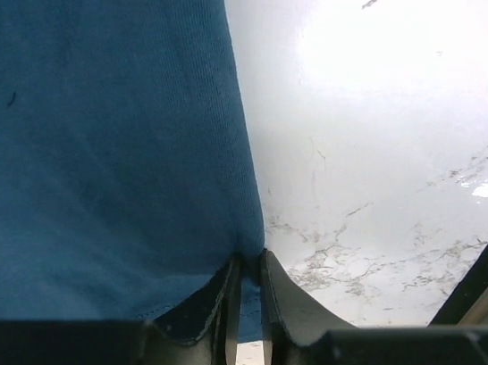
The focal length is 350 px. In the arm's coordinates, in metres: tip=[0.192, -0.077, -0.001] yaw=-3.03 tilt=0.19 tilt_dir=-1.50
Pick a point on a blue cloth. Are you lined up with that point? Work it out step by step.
Blue cloth: at (108, 186)
Where the gripper would land: (247, 259)
Offset right in the image ≈ -0.049 m
Offset up in the image ≈ 0.037 m
Image right, in the arm's axes = (cos(yaw), sin(yaw)) = (cos(-3.03), sin(-3.03)) = (-0.994, -0.111)
Image up, in the arm's axes = (-sin(yaw), cos(yaw)) = (0.111, -0.994)
Move = offset right * image right + offset up * image up = -0.049 * (-0.994, -0.111) + 0.037 * (0.111, -0.994) = (0.053, -0.031) m
Target = tip + move = (0.192, -0.077) + (0.053, -0.031) = (0.245, -0.108) m
Length of the move = sqrt(0.053^2 + (-0.031)^2) = 0.061 m
Lined up (within 0.02 m)? 0.061 >= 0.02, so no
